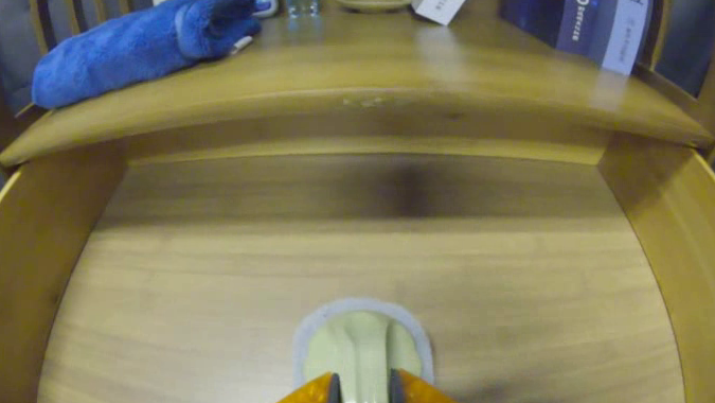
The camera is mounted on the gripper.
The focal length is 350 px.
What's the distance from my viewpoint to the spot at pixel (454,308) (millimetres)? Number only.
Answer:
194
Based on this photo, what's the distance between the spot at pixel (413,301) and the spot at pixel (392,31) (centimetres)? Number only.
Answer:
23.9
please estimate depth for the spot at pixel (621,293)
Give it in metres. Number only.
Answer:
0.190
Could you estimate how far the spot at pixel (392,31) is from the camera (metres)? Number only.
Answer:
0.255
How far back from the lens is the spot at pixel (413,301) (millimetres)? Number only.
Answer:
198
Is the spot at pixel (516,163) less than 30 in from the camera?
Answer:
Yes
